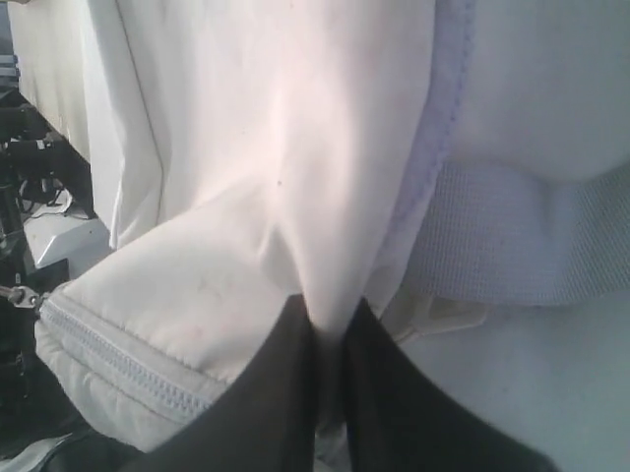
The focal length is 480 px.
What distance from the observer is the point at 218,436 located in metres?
0.065

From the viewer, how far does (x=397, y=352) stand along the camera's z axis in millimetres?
89

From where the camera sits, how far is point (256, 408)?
0.073 meters

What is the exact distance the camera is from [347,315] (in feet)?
0.340

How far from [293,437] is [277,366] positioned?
22 mm

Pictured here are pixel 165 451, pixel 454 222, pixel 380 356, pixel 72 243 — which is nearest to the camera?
pixel 165 451

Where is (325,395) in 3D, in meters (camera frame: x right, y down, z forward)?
(0.003, 0.041, 0.109)

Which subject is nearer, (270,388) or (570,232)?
(270,388)

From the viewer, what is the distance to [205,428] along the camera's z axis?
0.068m

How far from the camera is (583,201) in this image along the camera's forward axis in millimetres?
136

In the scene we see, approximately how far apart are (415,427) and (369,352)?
0.024 metres

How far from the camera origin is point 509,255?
5.35 inches

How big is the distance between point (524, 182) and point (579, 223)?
0.020 meters

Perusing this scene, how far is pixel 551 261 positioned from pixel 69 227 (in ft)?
4.766

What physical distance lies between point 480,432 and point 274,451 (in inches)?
1.06

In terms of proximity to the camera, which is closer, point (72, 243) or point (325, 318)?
point (325, 318)

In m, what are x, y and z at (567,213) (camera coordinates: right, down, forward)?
(0.070, 0.000, 0.136)

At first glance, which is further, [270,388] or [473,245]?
[473,245]

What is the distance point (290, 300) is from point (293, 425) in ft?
0.157

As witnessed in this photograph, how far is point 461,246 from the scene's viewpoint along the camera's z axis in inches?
5.39

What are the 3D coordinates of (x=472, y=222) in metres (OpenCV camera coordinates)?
(0.044, 0.002, 0.135)

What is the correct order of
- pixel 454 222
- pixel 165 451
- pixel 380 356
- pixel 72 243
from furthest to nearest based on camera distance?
pixel 72 243 > pixel 454 222 > pixel 380 356 > pixel 165 451

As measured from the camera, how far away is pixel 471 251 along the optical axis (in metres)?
0.137
